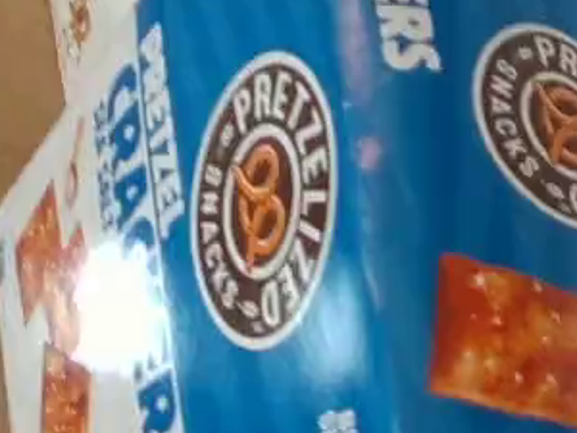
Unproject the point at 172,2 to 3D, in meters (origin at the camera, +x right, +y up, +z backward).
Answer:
(-0.026, 0.047, -0.266)

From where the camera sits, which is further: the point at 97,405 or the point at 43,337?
the point at 43,337

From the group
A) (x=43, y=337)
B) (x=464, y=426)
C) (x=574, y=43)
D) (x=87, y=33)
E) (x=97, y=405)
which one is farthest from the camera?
(x=87, y=33)

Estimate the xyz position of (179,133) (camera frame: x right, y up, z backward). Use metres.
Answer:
(-0.024, 0.018, -0.258)

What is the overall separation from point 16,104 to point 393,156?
248 mm

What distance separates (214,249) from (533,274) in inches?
2.89

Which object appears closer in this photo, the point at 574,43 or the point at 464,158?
the point at 464,158

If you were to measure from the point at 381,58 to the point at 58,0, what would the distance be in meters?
0.250

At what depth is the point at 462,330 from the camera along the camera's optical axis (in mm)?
185

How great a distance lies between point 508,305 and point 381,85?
4.4 centimetres

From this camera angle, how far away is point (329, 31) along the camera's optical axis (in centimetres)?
20.9

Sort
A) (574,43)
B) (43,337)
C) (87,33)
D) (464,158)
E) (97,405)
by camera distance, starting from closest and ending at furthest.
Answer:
1. (464,158)
2. (574,43)
3. (97,405)
4. (43,337)
5. (87,33)

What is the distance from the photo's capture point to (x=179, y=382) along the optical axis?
0.249 m

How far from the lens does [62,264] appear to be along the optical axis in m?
0.320

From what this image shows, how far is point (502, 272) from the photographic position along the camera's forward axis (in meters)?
0.191

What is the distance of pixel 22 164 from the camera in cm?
40.8

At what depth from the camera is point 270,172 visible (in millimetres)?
224

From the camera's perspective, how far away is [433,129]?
0.654 ft

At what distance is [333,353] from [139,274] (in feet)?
0.284

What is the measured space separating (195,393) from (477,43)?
0.093 meters

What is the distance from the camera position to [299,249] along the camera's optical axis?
0.692 ft

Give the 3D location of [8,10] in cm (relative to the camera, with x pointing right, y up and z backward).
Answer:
(-10.0, 7.3, -43.0)

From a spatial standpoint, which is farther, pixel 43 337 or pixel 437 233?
pixel 43 337
